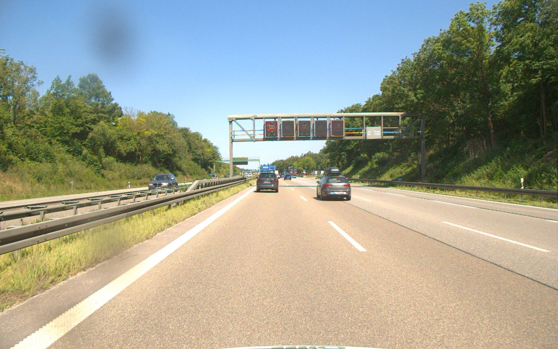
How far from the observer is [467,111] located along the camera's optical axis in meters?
52.6

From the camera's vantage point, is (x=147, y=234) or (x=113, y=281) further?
(x=147, y=234)

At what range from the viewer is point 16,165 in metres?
53.2

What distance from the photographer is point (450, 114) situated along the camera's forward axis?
53966 millimetres

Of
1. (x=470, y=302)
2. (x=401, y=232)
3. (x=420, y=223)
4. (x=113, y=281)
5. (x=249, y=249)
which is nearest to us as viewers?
(x=470, y=302)

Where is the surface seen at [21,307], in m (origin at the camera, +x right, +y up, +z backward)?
(-2.97, -1.47, -5.33)

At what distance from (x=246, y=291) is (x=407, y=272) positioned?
274 cm

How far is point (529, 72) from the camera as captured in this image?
40.0 m

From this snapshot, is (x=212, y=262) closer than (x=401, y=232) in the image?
Yes

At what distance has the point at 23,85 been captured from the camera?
61.5 m

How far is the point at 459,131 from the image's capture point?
56638 mm

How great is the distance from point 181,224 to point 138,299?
8149mm

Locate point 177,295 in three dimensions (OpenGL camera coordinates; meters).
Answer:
(-1.32, -1.47, -5.84)

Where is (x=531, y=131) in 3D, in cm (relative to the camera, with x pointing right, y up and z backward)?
(2326, 360, -4411)

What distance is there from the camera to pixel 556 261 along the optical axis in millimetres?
8143

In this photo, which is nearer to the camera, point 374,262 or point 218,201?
point 374,262

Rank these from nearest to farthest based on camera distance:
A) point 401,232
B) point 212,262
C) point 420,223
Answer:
point 212,262, point 401,232, point 420,223

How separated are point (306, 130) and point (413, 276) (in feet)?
156

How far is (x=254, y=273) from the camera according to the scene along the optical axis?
283 inches

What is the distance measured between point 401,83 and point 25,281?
72.4 metres

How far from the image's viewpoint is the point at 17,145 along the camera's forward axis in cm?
5522

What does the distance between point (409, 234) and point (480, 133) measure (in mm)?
47872

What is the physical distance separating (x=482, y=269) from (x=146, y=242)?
22.1 ft
